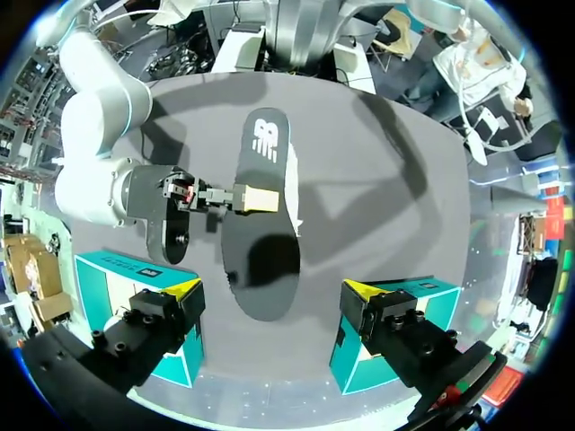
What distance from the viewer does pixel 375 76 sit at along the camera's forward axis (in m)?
1.381

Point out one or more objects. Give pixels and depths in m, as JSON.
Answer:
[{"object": "insole", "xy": [260, 225], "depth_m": 0.210}]

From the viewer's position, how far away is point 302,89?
0.483 m

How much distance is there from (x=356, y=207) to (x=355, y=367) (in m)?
0.417

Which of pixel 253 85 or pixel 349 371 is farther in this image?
pixel 253 85

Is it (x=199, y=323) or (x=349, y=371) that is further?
(x=199, y=323)

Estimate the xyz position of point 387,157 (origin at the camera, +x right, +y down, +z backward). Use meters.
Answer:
(0.324, -0.174, -0.494)

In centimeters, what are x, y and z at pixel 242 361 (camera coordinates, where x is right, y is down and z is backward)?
(-11.5, 43.6, -43.4)

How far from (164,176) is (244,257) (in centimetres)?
12.5

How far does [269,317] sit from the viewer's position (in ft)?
0.654

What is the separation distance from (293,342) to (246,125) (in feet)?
1.745

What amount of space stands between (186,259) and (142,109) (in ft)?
1.203

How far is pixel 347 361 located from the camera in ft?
1.174

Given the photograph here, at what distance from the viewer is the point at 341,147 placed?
48.3cm

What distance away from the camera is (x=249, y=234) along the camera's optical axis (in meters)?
0.208

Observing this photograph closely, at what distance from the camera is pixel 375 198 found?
48.5cm

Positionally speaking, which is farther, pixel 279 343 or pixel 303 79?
pixel 303 79

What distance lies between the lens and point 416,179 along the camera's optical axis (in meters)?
0.500
